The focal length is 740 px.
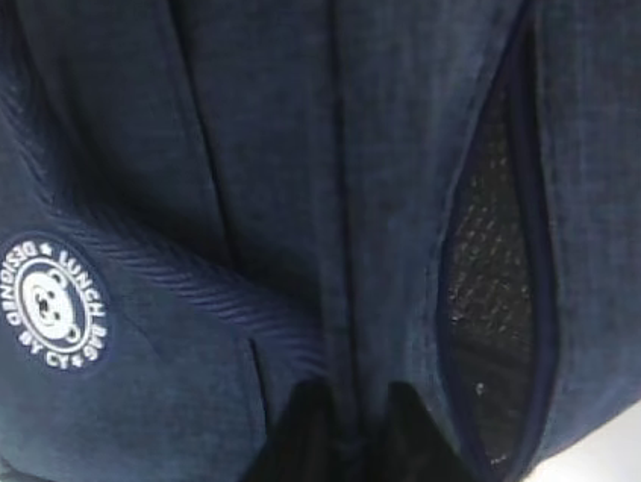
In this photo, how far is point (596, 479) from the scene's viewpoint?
346 mm

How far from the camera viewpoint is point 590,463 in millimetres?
344

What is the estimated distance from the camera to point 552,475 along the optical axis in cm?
34.4

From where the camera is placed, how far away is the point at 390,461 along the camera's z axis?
0.092 m

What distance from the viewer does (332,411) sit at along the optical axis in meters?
0.105
